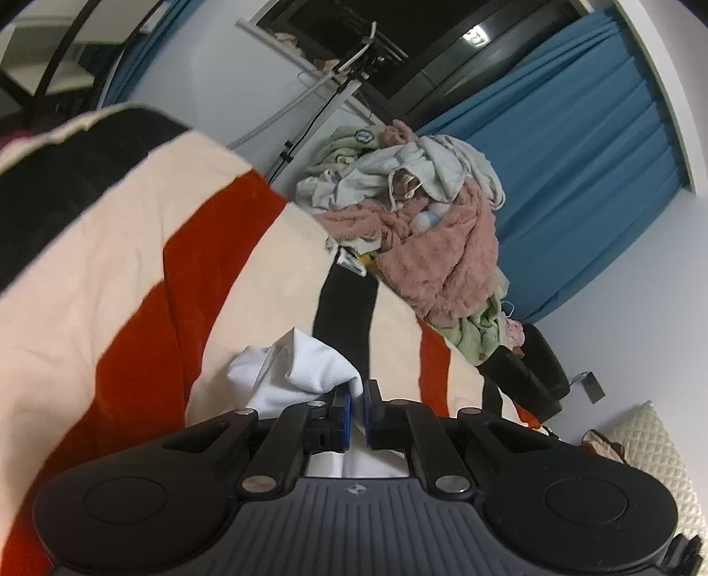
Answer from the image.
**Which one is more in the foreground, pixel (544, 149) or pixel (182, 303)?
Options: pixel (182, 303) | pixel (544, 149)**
pixel (182, 303)

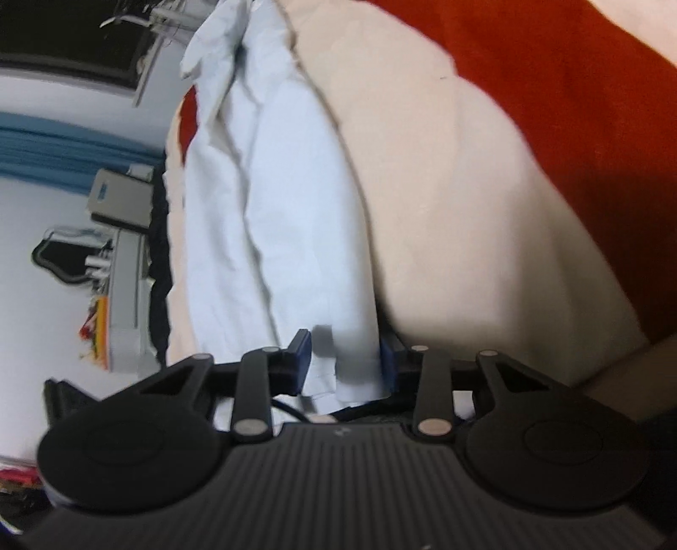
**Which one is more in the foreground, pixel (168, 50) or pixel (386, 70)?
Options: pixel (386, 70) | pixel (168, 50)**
pixel (386, 70)

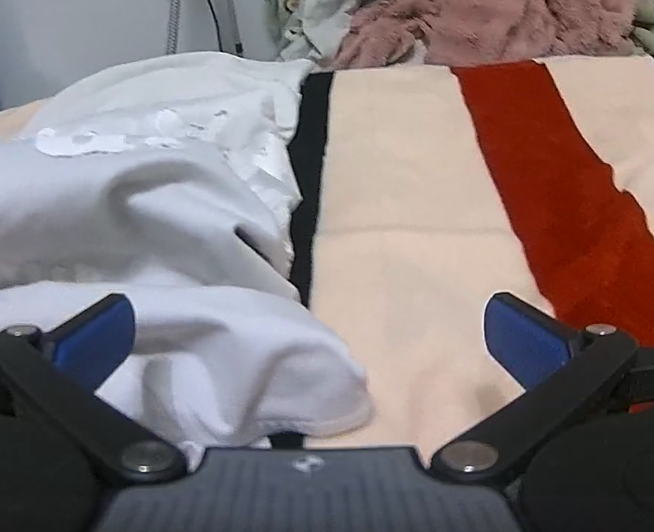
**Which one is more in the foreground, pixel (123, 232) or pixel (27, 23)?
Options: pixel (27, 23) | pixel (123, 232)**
pixel (123, 232)

